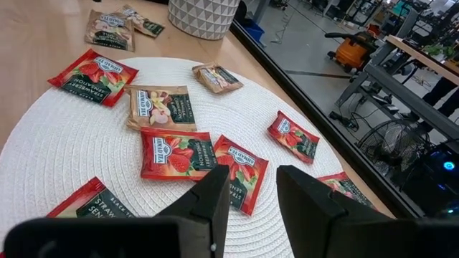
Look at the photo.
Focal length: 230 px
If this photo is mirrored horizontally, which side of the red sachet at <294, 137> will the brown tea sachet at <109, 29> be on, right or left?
Right.
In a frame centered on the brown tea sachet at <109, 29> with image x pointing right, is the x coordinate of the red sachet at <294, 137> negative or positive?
Positive.
